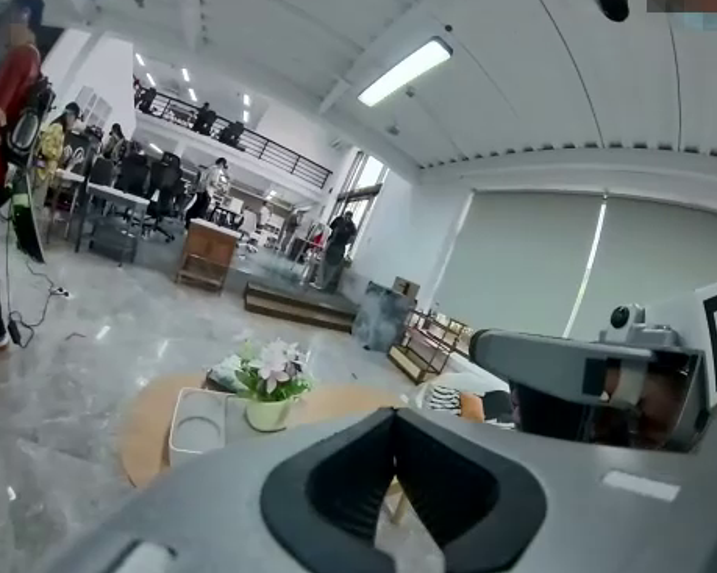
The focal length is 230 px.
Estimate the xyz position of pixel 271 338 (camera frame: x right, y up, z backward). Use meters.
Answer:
(-0.876, -0.505, -2.285)

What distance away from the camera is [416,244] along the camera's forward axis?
350.1cm

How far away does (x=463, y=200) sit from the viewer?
2954mm

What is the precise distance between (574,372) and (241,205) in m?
5.608

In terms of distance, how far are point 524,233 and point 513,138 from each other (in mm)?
1089

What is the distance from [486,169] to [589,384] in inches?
130.11

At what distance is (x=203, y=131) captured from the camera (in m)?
6.210

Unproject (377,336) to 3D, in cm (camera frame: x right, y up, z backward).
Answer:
(23.0, -63.5, -293.5)

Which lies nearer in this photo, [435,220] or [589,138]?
[589,138]

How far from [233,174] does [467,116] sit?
8.094m

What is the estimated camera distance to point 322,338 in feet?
9.224

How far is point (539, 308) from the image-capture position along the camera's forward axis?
1.913 metres

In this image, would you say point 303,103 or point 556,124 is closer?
point 556,124

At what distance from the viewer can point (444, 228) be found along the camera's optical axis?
310.5cm

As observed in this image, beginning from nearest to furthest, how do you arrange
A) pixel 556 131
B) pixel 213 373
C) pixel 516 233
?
pixel 213 373, pixel 556 131, pixel 516 233

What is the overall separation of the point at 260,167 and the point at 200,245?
6146 mm

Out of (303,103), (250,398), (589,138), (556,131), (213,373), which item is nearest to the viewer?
(250,398)

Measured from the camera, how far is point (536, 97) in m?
1.354

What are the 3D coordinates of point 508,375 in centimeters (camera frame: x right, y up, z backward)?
(8.6, -5.2, -11.5)

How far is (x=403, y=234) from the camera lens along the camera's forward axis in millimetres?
3818

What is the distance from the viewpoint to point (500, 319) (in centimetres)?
225.2

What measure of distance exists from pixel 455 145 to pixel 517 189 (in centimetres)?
101.0

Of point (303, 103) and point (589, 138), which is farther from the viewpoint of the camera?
point (303, 103)
